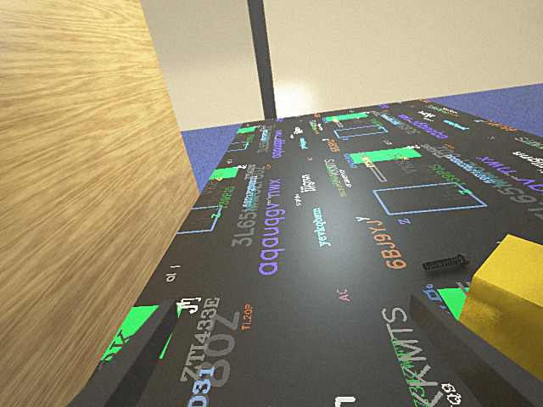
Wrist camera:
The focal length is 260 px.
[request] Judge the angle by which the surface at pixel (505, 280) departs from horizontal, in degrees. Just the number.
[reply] 0
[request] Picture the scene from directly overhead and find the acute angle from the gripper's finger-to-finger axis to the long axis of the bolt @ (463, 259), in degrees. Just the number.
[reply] 5
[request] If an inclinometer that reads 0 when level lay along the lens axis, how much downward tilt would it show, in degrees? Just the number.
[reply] 29
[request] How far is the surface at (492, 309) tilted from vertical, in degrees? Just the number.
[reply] 0
